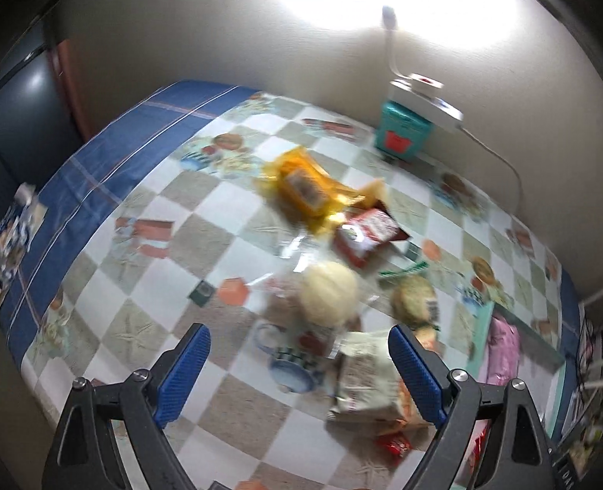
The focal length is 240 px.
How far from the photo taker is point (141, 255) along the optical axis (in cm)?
22.3

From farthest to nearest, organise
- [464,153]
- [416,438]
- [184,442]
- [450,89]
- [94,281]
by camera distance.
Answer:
[464,153], [450,89], [94,281], [416,438], [184,442]

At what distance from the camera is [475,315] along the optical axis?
9.29 inches

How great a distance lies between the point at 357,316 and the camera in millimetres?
222

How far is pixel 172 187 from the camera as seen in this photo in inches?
10.82

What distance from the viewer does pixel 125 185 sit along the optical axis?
269 mm

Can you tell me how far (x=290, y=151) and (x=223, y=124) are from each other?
179mm

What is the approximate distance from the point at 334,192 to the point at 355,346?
0.158m

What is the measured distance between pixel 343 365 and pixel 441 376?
0.127 metres

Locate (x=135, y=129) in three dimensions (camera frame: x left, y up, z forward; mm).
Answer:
(324, 237, 344)

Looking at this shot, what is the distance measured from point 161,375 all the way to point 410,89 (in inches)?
16.09

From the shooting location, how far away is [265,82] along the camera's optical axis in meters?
0.419

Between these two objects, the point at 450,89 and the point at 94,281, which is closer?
the point at 94,281

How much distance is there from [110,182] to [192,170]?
147 millimetres

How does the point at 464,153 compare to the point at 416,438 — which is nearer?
the point at 416,438

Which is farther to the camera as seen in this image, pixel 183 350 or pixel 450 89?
pixel 450 89

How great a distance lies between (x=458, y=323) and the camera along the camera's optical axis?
0.229m

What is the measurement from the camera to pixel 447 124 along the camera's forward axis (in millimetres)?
272

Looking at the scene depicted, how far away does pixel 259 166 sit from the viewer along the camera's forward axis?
309 mm

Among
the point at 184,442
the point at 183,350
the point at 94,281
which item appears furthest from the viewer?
the point at 94,281

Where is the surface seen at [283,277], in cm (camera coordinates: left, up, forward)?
(1.7, -3.2, 23.1)

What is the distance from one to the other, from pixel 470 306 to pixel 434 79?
353 millimetres

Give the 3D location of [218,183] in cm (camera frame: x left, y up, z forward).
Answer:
(10.6, 8.0, 28.5)
